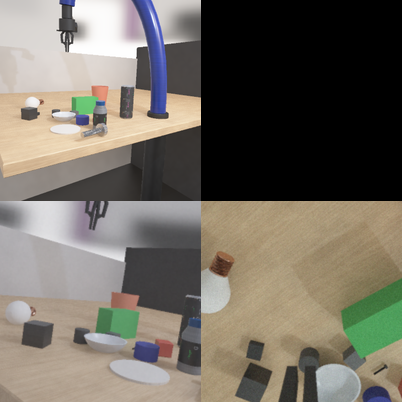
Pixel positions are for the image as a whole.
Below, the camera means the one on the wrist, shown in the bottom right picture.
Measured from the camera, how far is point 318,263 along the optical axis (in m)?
0.383

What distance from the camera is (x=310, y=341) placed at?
42.5 cm

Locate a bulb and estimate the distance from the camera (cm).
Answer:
(211, 285), 35.6 cm

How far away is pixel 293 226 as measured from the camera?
1.212 ft

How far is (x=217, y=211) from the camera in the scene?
0.373m

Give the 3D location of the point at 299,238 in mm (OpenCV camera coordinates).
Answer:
(-2, -89, 374)

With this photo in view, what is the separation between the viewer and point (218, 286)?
1.181 feet

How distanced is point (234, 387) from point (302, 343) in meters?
0.149

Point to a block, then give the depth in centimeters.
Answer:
[353,358], 40.0 centimeters

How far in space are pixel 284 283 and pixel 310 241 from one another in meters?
0.073

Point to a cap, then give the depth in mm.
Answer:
(308, 358), 403 mm

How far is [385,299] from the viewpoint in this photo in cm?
34.4

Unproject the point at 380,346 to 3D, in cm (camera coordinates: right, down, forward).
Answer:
(10.3, 5.9, 33.9)

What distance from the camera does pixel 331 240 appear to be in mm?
371

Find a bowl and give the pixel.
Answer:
[337, 386]

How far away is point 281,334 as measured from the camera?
42.5 centimetres
